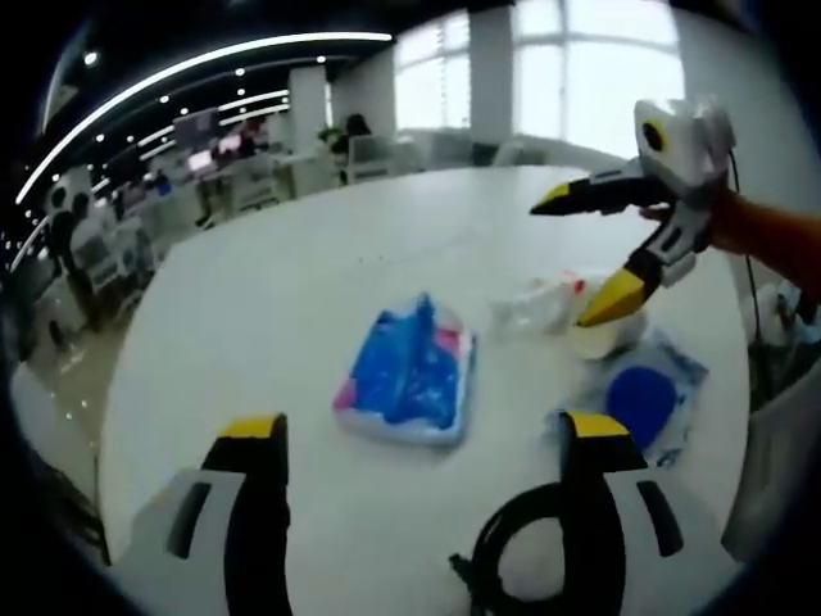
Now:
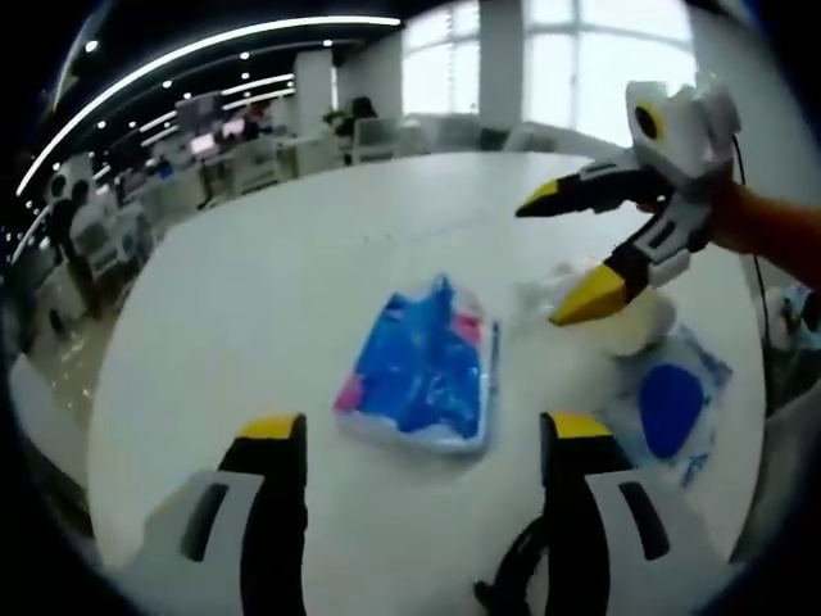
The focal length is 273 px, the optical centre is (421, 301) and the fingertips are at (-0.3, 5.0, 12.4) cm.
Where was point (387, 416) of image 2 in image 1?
[378, 412]
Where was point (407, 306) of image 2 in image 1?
[394, 321]
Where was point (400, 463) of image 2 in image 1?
[389, 453]
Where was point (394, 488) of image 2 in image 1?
[383, 473]
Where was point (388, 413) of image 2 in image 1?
[378, 410]
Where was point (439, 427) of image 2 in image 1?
[420, 421]
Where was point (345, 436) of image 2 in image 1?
[342, 430]
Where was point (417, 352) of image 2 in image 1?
[402, 360]
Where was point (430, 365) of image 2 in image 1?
[414, 370]
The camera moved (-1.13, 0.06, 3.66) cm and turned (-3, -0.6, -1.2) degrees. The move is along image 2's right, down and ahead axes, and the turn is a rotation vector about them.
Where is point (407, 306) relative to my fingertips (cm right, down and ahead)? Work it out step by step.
Match in image 1: (394, 321)
Lens distortion: small
With the camera's turn undone = (394, 321) rotated by (3, 0.6, 1.2) degrees = (397, 306)
Shift in x = 397 − 407 = -10 px
Pixels from centre = 397 − 421 = -24 px
Depth = (focal length × move right − pixels from centre × move ahead) / shift = (273 × (-1.13) − (-24) × 3.66) / (-10) = (-308.49 − (-87.84)) / (-10) = -220.65 / (-10) = 22.1 cm
Right of the camera = (x − centre x) × depth / focal length = (407 − 421) × 22.1 / 273 = -1.1 cm
Down from the camera = (y − centre y) × depth / focal length = (306 − 301) × 22.1 / 273 = 0.4 cm
From the fingertips = (right, down, depth) − fingertips = (-1.1, 0.4, 22.1) − (-0.3, 5.0, 12.4) = (-0.8, -4.6, 9.7) cm
Is that point where the fingertips would close? no
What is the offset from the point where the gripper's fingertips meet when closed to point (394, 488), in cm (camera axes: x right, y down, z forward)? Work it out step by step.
Match in image 1: (383, 473)
Lens distortion: too large to triangulate
Depth by eye ≈ 13.9 cm
Right of the camera ≈ -1.7 cm
Down from the camera ≈ 11.5 cm
From the fingertips = (right, down, depth) − fingertips = (-1.7, 11.5, 13.9) − (-0.3, 5.0, 12.4) = (-1.4, 6.5, 1.5) cm
Is that point where the fingertips would close? no
